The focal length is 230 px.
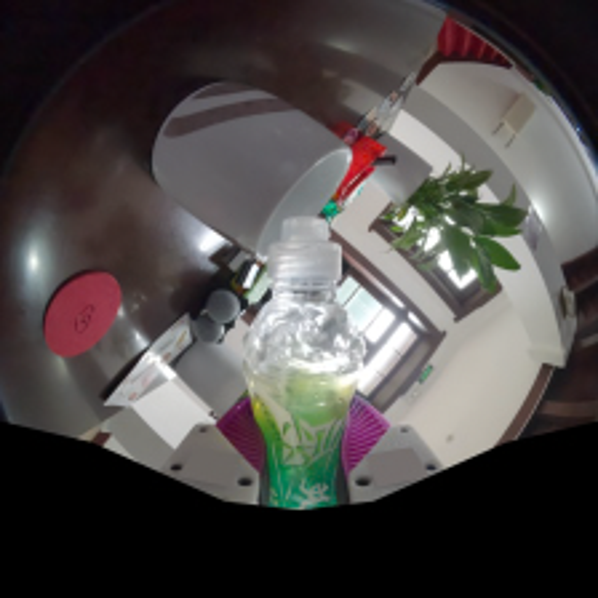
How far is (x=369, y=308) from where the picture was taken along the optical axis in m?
3.333

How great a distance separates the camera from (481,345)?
234.7cm

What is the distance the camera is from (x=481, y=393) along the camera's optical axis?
1.862 meters

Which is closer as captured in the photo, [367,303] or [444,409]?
[444,409]

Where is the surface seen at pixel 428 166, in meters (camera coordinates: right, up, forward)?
(0.328, 0.336, 0.459)

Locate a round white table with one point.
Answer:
(214, 148)

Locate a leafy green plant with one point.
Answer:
(460, 220)

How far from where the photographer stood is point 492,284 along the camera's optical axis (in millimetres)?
480

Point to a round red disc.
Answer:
(84, 311)

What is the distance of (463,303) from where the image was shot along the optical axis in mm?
2828

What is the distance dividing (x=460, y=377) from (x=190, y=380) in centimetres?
316.8

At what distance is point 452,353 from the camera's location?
288.4 centimetres

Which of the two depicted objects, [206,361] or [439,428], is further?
[439,428]

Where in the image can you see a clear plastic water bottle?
(300, 375)

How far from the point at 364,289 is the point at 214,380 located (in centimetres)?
308.3

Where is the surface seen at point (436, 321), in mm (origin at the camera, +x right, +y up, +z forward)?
(1967, -347, 2955)

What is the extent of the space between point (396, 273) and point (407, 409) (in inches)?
81.16

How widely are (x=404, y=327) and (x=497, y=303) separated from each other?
5.121ft

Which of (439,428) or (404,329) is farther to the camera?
(404,329)

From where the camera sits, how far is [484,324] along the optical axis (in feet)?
8.237

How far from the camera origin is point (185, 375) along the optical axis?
18.37 inches
